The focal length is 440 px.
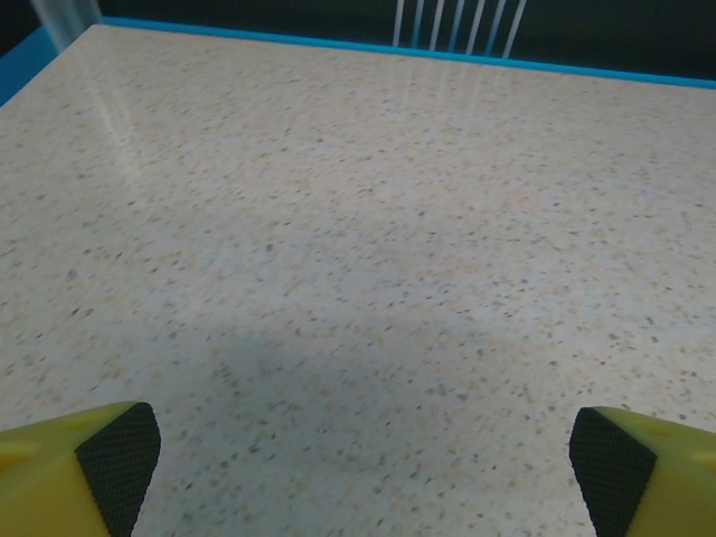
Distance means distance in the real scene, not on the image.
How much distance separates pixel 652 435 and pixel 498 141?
285 millimetres

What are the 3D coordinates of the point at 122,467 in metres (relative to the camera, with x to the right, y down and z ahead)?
(-0.045, 0.038, 0.081)

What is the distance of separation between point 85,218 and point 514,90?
1.121 ft

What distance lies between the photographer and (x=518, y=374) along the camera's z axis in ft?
0.684

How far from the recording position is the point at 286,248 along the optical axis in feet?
0.815

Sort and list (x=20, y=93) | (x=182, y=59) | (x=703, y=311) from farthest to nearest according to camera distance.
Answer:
(x=182, y=59)
(x=20, y=93)
(x=703, y=311)

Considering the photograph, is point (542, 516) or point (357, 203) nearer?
point (542, 516)

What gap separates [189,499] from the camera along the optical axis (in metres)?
0.167

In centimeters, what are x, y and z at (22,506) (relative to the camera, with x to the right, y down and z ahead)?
(-4.6, 3.3, 5.9)

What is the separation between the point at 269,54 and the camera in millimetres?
389

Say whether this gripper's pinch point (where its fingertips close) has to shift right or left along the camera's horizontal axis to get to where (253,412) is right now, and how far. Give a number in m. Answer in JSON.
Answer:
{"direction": "left", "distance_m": 0.047}

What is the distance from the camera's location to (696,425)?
19.7 centimetres

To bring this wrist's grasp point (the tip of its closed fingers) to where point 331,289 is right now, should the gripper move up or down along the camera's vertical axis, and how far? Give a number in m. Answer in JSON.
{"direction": "up", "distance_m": 0.023}

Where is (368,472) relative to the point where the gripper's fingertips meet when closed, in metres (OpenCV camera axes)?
(0.003, 0.049, 0.084)

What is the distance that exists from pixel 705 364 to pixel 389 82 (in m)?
0.296

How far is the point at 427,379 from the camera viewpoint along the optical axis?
204mm

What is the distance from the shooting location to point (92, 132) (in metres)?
0.304

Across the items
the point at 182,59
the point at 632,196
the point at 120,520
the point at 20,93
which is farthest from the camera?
the point at 182,59

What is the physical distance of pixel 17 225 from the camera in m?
0.248

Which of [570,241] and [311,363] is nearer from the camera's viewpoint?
[311,363]

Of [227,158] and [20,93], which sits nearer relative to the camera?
[227,158]

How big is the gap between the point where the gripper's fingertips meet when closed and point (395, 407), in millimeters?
107

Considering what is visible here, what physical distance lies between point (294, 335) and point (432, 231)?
0.106m

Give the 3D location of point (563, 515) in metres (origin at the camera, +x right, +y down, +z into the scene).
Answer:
(0.082, 0.098, 0.171)

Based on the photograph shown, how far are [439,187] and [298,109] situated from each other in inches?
5.17

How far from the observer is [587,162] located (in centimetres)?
31.5

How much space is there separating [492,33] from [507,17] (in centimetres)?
1.8
